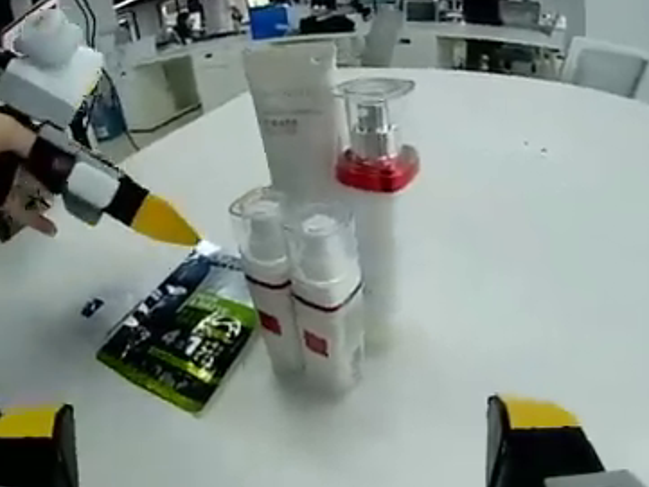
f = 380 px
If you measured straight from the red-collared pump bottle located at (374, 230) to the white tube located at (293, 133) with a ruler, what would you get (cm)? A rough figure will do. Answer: About 7 cm
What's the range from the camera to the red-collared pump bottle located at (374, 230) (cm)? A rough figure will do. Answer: About 20 cm
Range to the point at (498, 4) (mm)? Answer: About 3092 mm
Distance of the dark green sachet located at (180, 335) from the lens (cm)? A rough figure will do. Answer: About 27 cm
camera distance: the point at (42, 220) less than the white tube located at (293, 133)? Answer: No
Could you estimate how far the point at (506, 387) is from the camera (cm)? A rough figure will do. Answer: About 21 cm
